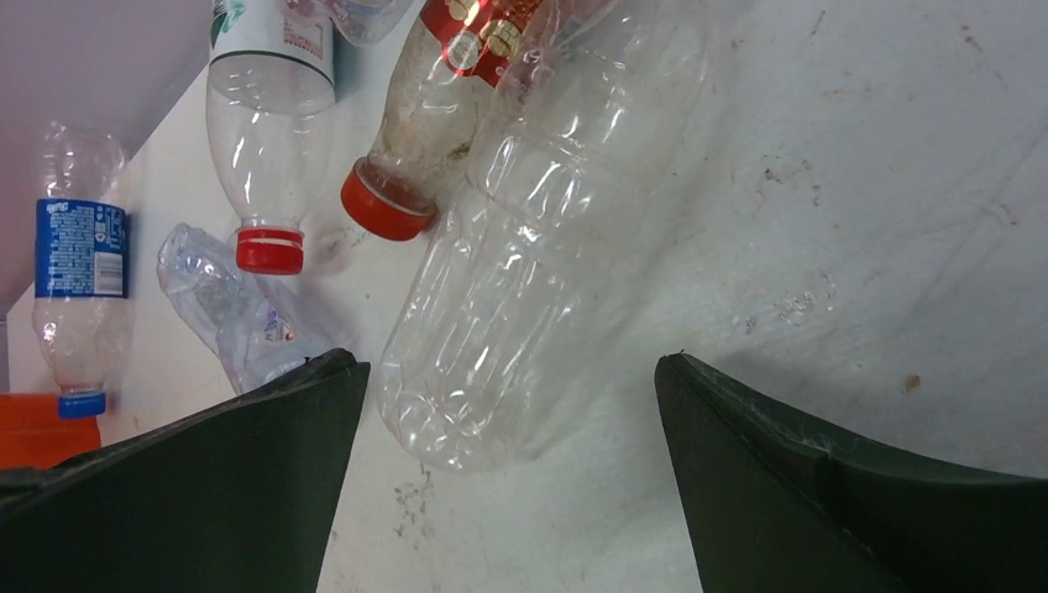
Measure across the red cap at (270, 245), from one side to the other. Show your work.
Real size ≈ 2.3 cm
Edges: (270, 227), (270, 274)
Size in pixels = 274 - 227 = 47 px
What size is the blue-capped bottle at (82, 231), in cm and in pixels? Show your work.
Real size ≈ 22.8 cm
Edges: (82, 131), (82, 416)
Size in pixels = 416 - 131 = 285 px
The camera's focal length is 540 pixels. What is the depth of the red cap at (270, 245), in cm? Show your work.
Distance = focal length × real size / size in pixels = 540 × 2.3 / 47 = 26.4 cm
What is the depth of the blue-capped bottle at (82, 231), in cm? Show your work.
Distance = focal length × real size / size in pixels = 540 × 22.8 / 285 = 43.2 cm
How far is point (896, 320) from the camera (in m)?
0.152
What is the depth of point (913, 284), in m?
0.151
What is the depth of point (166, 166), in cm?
42.6
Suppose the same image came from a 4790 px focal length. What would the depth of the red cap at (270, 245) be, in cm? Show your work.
Distance = focal length × real size / size in pixels = 4790 × 2.3 / 47 = 234.4 cm
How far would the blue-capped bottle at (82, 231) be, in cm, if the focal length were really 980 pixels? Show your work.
Distance = focal length × real size / size in pixels = 980 × 22.8 / 285 = 78.4 cm
